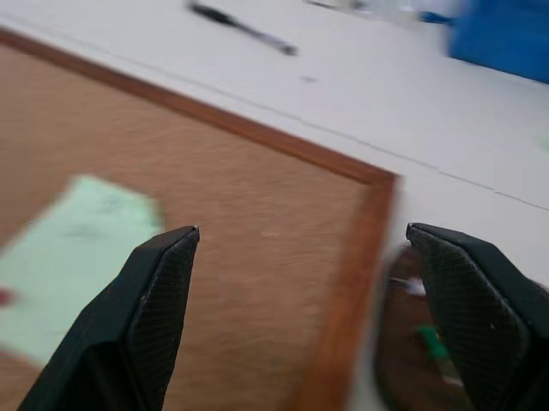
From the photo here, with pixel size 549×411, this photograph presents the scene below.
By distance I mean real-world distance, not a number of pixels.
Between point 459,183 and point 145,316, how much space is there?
0.779ft

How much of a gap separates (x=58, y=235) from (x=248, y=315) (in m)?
0.090

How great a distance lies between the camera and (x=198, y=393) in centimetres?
11.3

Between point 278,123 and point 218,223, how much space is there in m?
0.119

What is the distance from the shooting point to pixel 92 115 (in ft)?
0.676

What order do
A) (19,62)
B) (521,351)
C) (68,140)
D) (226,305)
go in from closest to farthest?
(521,351) < (226,305) < (68,140) < (19,62)

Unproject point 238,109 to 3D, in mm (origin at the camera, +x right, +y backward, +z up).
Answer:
(-24, -261, 75)

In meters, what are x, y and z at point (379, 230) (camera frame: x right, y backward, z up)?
(0.056, -0.173, -0.013)

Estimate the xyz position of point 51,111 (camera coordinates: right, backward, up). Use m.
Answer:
(-0.132, -0.202, 0.057)

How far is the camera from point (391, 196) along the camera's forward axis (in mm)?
192

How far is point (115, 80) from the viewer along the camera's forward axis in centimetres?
23.4

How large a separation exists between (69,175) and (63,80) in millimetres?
97

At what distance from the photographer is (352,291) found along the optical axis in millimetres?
148

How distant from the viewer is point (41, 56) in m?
0.244

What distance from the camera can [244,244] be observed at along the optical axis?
0.159 m

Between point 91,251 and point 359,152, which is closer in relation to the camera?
point 91,251

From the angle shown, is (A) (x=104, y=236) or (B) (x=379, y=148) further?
(B) (x=379, y=148)

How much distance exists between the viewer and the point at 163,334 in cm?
7.2

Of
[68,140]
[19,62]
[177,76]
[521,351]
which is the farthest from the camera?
[177,76]

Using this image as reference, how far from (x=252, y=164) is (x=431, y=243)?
0.124m

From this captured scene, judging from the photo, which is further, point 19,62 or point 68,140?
point 19,62

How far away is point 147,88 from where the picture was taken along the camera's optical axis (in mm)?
232

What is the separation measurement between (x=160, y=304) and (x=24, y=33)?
338 mm
